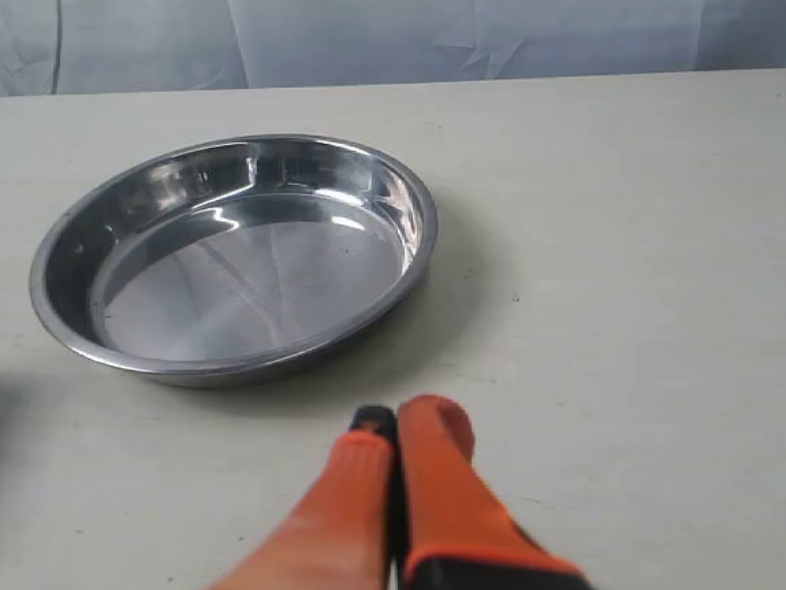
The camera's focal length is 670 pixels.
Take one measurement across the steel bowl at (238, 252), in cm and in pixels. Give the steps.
True size ≈ 22.4 cm
Edge pixels: (38, 316), (434, 202)
Size in pixels = √((434 - 38)² + (316 - 202)²) = 412 px
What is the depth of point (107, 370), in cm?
36.9
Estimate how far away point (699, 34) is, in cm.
66.9
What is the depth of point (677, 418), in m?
0.325
